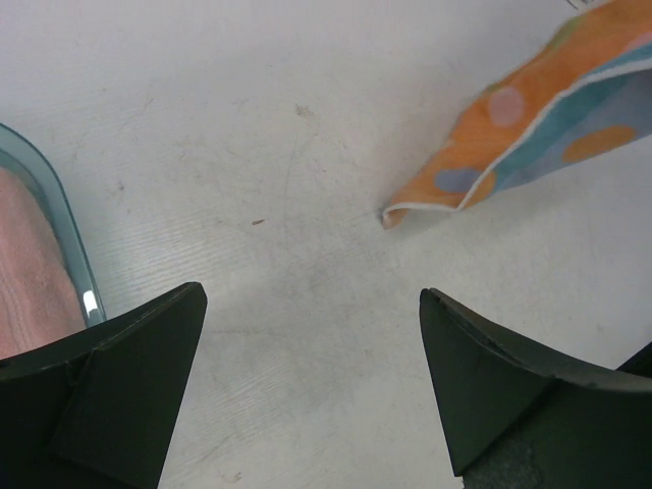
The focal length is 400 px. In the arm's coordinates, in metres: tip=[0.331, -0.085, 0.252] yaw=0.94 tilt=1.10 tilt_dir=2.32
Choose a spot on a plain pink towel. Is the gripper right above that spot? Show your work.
Plain pink towel: at (39, 305)
Where the gripper would land: (232, 309)
Error right in the picture ≈ -0.134 m
Error up in the picture ≈ -0.003 m
Picture right, in the arm's axes = (cos(yaw), sin(yaw)) = (cos(0.94), sin(0.94)) = (0.590, 0.808)
Picture up, in the arm's axes = (-sin(yaw), cos(yaw)) = (-0.808, 0.590)
Move = error right · picture right + error up · picture up = -0.134 · (0.590, 0.808) + (-0.003) · (-0.808, 0.590) = (-0.077, -0.110) m
Target = tip + move = (0.331, -0.085) + (-0.077, -0.110) = (0.254, -0.195) m
Distance to move = √((-0.077)² + (-0.110)²) = 0.134 m
Lined up (within 0.02 m)? 0.134 ≥ 0.02, so no
